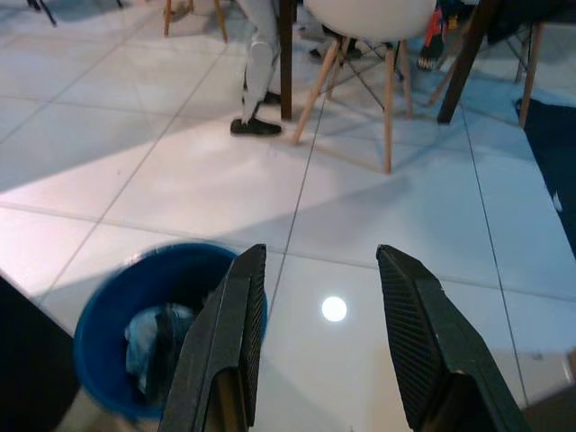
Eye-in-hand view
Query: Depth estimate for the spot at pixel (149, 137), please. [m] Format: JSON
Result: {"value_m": 1.279}
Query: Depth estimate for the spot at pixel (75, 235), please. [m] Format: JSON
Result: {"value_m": 1.005}
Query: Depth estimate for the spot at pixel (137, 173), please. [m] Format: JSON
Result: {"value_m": 1.162}
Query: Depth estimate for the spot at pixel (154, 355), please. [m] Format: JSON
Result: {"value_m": 0.602}
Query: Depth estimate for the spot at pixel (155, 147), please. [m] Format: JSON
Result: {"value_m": 1.245}
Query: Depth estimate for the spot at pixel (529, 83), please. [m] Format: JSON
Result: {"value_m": 1.262}
